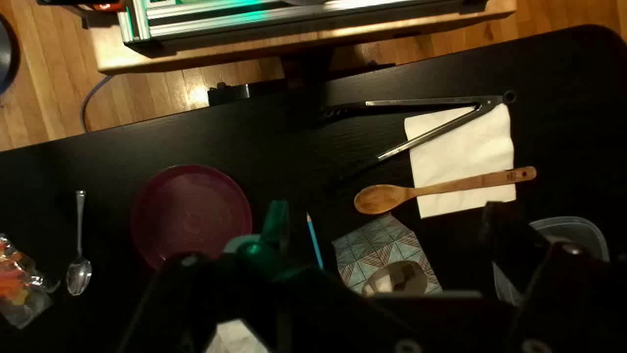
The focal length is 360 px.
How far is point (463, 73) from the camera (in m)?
0.577
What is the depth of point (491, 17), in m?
0.590
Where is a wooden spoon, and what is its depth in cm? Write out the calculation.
Position in the image: (440, 188)
Endpoints: (354, 202), (528, 180)
Apparent size = √((528 − 354)² + (202 − 180)²) = 175 px
Actual size ≈ 28.9 cm
Distance from the camera = focal length × actual size / apparent size = 360 × 28.9 / 175 = 59.5 cm
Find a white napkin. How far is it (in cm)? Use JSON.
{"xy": [470, 151], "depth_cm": 58.5}
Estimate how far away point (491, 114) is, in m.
0.581
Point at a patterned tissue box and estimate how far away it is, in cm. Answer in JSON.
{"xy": [384, 250], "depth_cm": 52.1}
